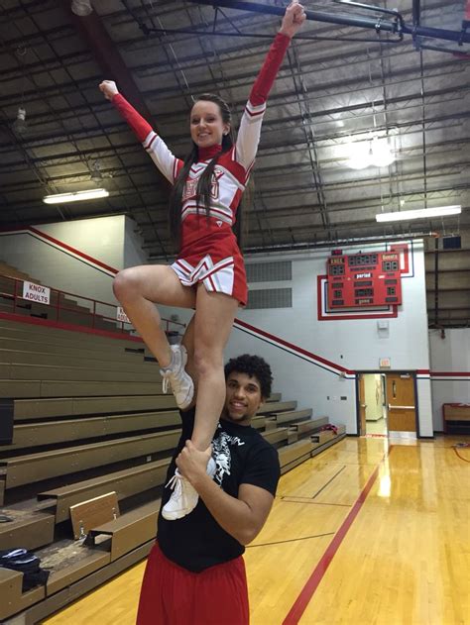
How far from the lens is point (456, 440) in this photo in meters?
11.5

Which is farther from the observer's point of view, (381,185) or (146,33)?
(381,185)

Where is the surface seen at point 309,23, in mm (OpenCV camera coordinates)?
(1233, -4767, 7789)

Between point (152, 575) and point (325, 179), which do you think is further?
point (325, 179)

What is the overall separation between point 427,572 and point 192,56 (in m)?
8.56

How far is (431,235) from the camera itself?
1115cm

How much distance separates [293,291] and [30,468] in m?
9.80

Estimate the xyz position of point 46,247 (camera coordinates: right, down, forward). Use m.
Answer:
(-4.76, -1.65, 11.92)

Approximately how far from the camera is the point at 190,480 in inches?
39.7

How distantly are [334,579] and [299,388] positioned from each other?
29.8 ft

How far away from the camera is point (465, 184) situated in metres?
10.5

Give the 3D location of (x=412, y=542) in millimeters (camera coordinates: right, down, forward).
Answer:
(1564, 2021, 4156)

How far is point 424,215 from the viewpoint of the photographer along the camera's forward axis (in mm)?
9477

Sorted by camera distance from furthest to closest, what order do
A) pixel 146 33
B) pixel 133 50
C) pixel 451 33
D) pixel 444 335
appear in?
pixel 444 335
pixel 133 50
pixel 146 33
pixel 451 33

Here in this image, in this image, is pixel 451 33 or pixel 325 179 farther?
pixel 325 179

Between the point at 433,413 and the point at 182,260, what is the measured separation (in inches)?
519

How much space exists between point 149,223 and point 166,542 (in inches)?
465

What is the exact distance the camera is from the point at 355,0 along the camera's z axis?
25.2ft

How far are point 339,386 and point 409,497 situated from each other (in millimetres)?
6268

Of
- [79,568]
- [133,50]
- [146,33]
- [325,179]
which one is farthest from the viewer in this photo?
[325,179]

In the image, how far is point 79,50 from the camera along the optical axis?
8.45m

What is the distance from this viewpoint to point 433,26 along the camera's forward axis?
24.6 feet

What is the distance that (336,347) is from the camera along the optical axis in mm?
12156
